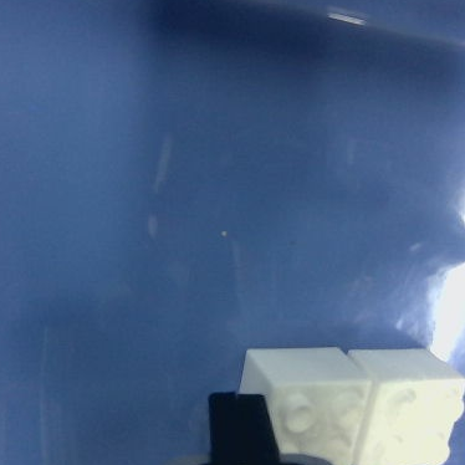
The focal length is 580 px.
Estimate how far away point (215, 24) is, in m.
0.142
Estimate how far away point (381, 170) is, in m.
0.169
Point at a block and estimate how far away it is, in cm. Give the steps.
Position in the image: (313, 388)
Edges: (240, 385), (361, 416)
Size in pixels = sqrt((361 - 240)**2 + (416 - 385)**2) = 125 px
Real size ~ 3.6 cm
Depth = focal length * real size / size in pixels = 580 * 3.6 / 125 = 16.7 cm
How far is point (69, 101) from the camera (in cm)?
13.7
